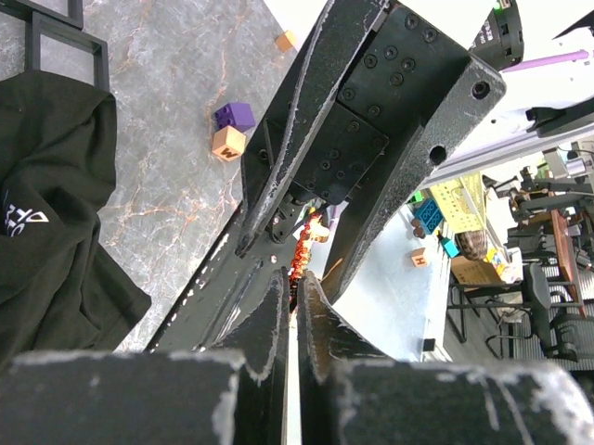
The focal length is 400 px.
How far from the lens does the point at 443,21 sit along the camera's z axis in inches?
7.11

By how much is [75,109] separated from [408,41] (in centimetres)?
31.6

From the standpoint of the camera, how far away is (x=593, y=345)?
3.601m

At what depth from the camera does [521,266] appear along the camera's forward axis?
374.8 cm

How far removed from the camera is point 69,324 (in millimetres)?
300

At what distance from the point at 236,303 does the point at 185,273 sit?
0.076 m

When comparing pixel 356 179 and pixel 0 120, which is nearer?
pixel 356 179

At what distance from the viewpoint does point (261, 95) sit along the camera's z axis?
0.631 metres

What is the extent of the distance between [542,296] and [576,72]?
3.804 m

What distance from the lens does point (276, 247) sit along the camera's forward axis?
564 mm

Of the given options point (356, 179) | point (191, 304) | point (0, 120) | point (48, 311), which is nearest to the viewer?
point (356, 179)

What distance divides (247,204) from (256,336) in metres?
0.105

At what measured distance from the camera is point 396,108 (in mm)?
191

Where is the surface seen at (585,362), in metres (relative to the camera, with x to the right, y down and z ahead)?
(2.672, 1.296, 3.658)

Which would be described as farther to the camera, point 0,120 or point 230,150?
point 230,150

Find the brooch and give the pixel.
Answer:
(305, 248)

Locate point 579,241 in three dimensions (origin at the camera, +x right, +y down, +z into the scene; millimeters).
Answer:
(2665, 179, 3730)

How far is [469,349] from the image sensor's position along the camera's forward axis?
143.97 inches
